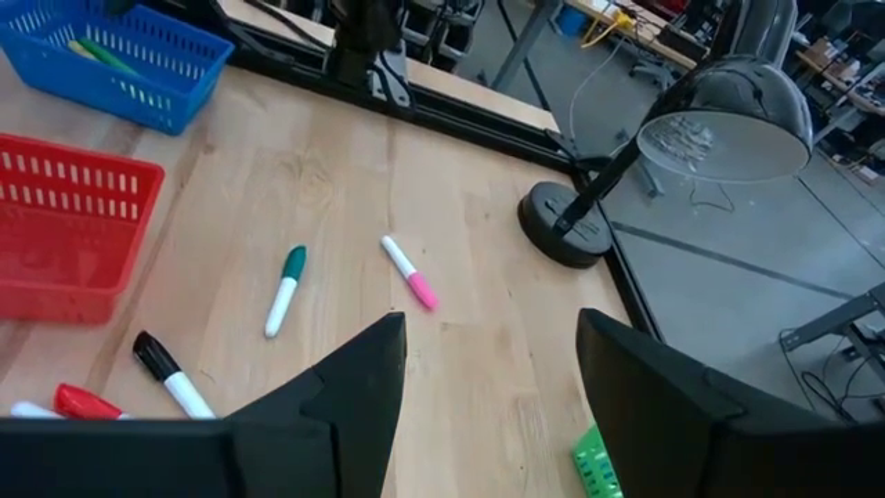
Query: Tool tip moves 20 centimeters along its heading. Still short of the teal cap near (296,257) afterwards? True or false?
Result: True.
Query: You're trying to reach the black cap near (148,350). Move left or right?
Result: To line up with the black cap near (148,350), the gripper must shift left.
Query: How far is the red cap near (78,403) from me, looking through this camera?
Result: Seen from the camera, the red cap near (78,403) lies at a depth of 25.3 centimeters.
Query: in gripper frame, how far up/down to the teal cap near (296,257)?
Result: The gripper's vertical error to the teal cap near (296,257), expressed in its own frame, is 8.3 centimeters down.
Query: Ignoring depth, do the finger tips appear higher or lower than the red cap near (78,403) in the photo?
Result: In the photo, the finger tips appear higher than the red cap near (78,403).
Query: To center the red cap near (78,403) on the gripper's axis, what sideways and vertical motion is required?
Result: To line the gripper up with the red cap near (78,403) in its own frame, it should move 22.1 centimeters left and 11.5 centimeters down.
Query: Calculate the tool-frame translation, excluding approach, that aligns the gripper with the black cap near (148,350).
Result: Aligning the claw with the black cap near (148,350) in the gripper's own frame takes 20.2 centimeters left and 10.5 centimeters down.
